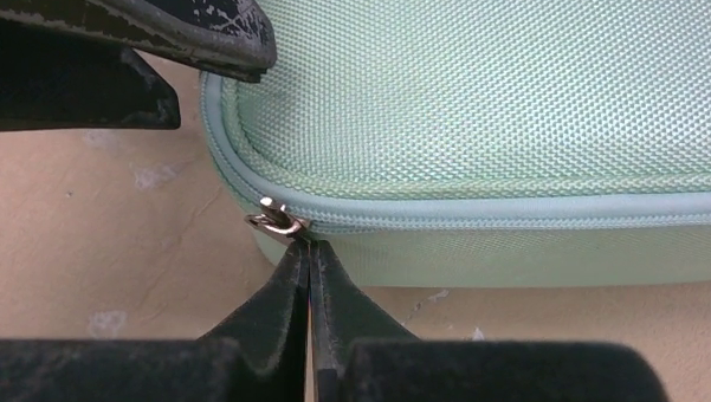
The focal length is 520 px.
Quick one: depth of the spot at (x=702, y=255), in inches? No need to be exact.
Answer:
Approx. 7 in.
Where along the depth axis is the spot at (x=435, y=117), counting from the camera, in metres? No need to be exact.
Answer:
Approx. 0.13 m.
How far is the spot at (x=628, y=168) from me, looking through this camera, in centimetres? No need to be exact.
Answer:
Approx. 13 cm.
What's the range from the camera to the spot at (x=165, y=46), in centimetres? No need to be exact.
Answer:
Approx. 10 cm.
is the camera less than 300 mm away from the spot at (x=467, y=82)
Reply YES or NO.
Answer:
YES.
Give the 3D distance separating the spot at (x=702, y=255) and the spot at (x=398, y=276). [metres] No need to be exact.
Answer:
Approx. 0.10 m.
